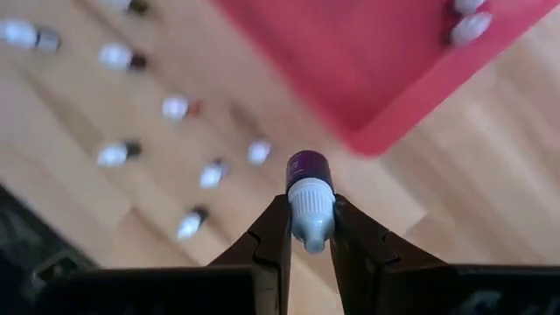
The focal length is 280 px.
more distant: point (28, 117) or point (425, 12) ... point (28, 117)
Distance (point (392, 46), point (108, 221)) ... 34.8 centimetres
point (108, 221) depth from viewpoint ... 31.8 centimetres
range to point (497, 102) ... 25.8 centimetres
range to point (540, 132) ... 26.1 centimetres
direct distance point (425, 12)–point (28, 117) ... 41.1 centimetres
